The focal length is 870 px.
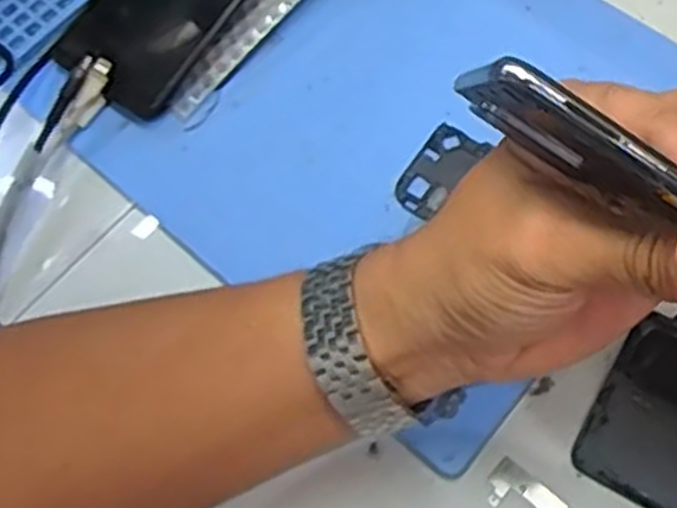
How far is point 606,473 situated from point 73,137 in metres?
0.29

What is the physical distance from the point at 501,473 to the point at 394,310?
4.35 inches

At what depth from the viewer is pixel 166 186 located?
0.45 metres

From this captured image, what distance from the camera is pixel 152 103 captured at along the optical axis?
45.2 cm

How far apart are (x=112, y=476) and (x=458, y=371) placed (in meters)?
0.13

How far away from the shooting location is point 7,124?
474 mm

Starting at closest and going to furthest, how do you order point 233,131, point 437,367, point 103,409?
point 437,367
point 103,409
point 233,131

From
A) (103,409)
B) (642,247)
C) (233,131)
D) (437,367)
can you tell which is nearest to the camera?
(642,247)

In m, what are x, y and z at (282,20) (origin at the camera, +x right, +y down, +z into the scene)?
(-0.026, -0.117, 0.445)

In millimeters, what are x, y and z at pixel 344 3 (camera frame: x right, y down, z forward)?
(3, -127, 444)

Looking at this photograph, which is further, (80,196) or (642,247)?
(80,196)

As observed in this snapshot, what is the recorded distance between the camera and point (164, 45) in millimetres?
451

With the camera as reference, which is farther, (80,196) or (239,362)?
(80,196)

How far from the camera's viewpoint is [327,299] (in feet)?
1.02

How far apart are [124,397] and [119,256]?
0.13 meters

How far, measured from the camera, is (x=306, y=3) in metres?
0.45

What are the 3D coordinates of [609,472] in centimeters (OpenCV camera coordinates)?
(10.8, 8.8, 34.6)

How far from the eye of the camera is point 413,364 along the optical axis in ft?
1.00

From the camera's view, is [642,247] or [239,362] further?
[239,362]

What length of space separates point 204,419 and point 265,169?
0.15 meters

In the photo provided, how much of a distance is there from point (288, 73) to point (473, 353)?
0.21 m

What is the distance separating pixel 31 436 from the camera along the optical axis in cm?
34.2

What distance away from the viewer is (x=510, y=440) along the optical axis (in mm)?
363
